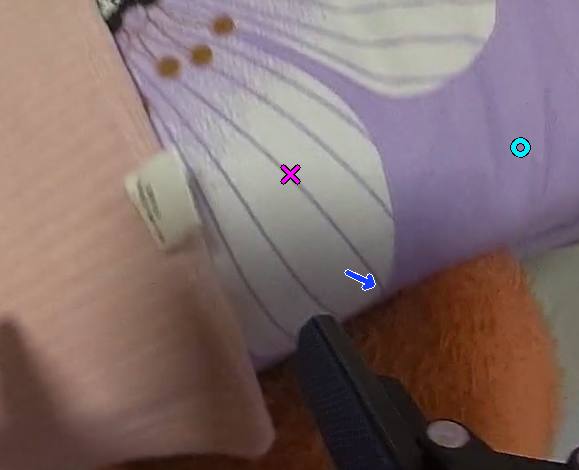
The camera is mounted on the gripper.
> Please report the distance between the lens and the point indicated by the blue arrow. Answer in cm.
14.6 cm
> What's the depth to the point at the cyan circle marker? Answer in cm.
14.4 cm
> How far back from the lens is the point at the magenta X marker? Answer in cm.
13.5 cm
